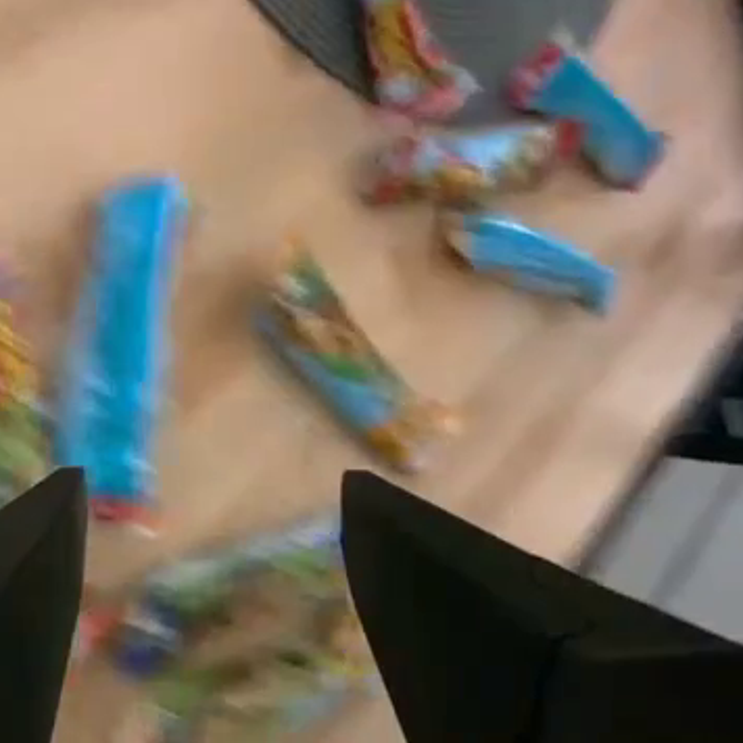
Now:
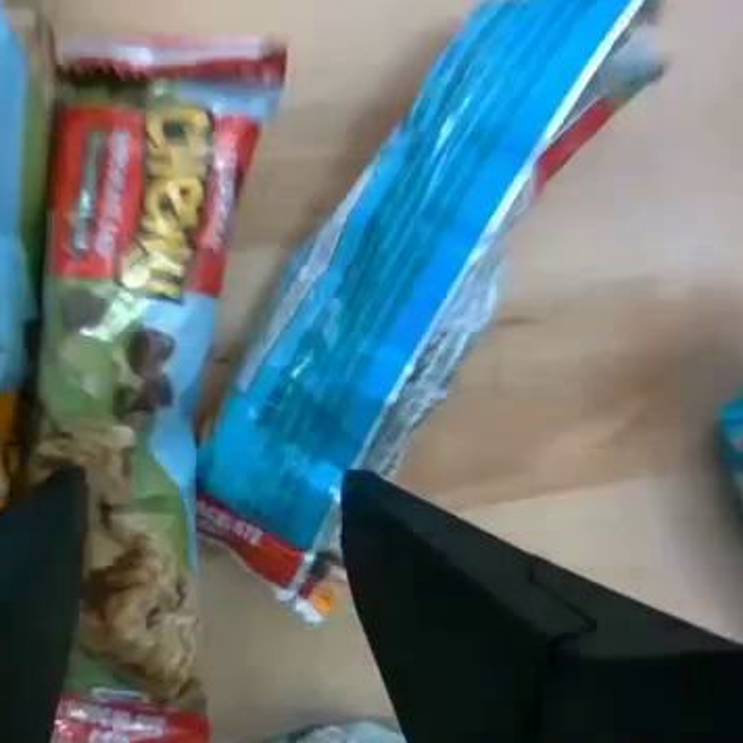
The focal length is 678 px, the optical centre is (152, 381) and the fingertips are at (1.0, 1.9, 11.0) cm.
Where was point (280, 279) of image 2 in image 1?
[61, 355]
